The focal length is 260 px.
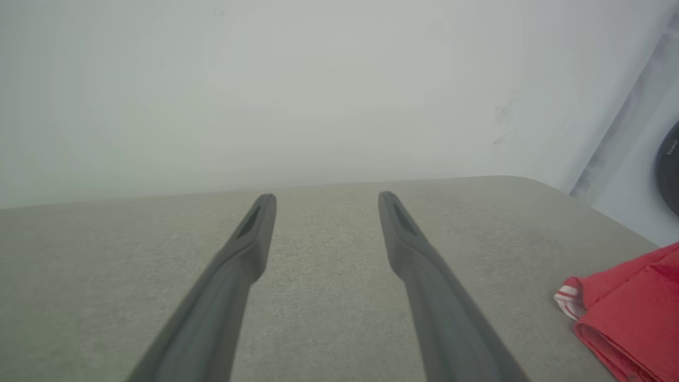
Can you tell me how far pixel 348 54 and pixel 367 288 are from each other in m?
0.47

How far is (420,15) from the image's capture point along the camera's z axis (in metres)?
0.55

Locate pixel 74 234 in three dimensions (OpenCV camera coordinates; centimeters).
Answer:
(-30.9, 6.5, 29.3)

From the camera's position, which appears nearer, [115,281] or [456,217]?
[115,281]

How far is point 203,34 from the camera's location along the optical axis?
0.46m

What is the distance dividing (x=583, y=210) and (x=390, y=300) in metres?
0.47

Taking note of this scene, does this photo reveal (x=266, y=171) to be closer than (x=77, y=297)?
No

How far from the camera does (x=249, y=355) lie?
0.643 feet

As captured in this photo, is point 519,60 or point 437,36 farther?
point 519,60

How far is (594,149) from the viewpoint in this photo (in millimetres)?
937

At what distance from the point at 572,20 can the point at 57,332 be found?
1.10 metres

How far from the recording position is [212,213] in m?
0.35

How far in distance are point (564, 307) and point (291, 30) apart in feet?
1.91

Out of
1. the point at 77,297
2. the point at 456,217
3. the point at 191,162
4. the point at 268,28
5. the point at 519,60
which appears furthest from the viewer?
the point at 519,60

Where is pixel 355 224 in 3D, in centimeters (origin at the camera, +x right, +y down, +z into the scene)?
(2.3, 6.1, 35.5)

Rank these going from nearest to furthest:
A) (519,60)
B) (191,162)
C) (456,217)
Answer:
(456,217)
(191,162)
(519,60)

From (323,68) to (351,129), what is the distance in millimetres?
153

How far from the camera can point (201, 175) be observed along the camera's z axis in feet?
1.92

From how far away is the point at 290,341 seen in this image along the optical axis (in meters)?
0.21

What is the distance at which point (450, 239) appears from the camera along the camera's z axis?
0.35 metres

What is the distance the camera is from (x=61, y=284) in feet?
0.76

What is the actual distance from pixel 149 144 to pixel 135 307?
41.4 centimetres

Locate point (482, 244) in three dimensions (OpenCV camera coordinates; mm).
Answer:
(191, 86, 343)
